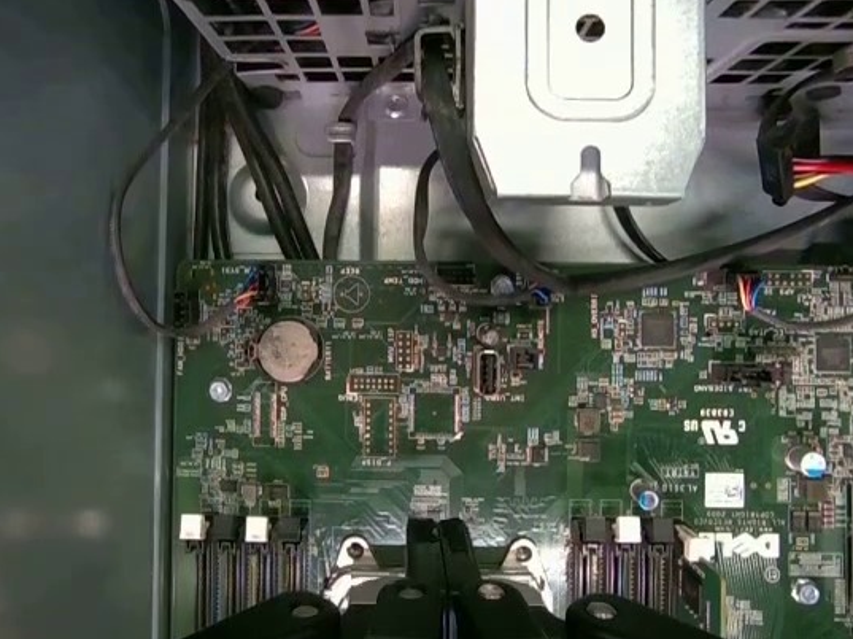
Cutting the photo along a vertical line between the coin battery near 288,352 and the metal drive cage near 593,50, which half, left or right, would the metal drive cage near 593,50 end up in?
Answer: right
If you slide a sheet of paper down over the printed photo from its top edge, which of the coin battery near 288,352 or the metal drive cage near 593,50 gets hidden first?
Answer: the metal drive cage
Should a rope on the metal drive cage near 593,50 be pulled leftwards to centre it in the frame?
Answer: yes
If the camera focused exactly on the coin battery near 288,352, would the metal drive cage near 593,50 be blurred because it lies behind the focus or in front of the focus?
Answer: in front of the focus
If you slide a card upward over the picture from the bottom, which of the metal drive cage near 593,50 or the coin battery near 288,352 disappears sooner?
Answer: the coin battery
